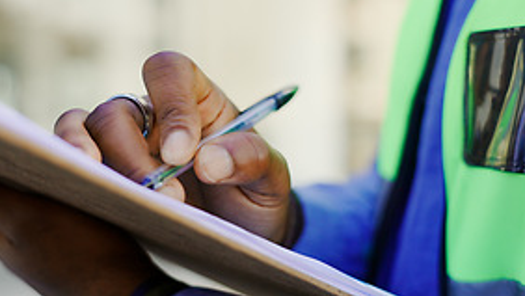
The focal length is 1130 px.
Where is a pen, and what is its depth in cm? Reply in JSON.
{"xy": [229, 127], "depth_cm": 59.9}
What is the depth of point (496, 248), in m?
0.60
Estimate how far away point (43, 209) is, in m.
0.58
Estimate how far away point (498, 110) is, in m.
0.59
